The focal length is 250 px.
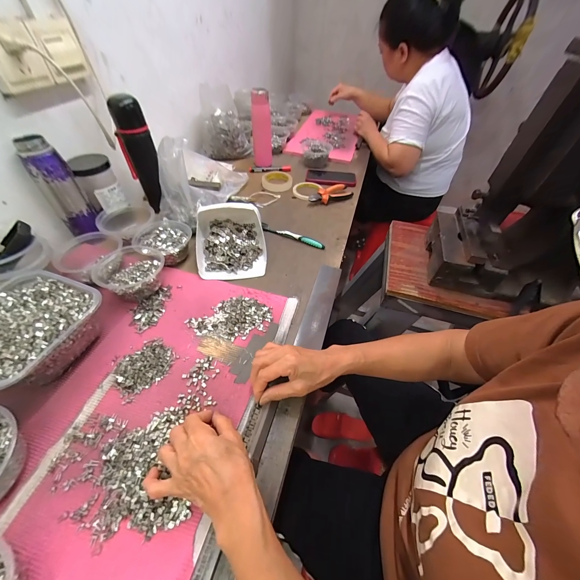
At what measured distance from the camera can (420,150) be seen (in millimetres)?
914

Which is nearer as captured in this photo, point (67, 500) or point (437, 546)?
point (437, 546)

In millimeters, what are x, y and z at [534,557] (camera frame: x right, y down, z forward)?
(175, 191, 180)

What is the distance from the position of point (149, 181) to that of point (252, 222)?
0.294 metres

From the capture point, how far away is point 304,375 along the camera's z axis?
1.136ft

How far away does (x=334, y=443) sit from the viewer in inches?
37.30

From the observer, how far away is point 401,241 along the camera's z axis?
2.334 ft

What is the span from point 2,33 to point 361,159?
0.942 metres

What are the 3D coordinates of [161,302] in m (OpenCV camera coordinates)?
(-0.248, 0.024, 0.484)

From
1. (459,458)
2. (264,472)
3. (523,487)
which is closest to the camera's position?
(523,487)

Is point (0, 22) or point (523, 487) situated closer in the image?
point (523, 487)

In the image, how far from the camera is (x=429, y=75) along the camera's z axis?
89.1 cm

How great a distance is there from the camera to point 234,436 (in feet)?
1.008

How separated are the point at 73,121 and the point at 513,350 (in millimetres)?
880

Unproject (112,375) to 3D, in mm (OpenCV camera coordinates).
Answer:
(-277, 134, 394)

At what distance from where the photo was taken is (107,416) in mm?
356

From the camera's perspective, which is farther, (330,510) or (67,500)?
(330,510)

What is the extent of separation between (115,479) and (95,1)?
0.976m

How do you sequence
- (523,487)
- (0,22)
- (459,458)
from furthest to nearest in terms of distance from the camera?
(0,22) → (459,458) → (523,487)

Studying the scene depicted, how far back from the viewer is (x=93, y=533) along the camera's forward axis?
28.0cm

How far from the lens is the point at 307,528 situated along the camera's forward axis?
0.458m

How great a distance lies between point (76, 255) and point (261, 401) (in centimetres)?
54.3

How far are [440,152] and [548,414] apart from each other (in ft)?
3.323
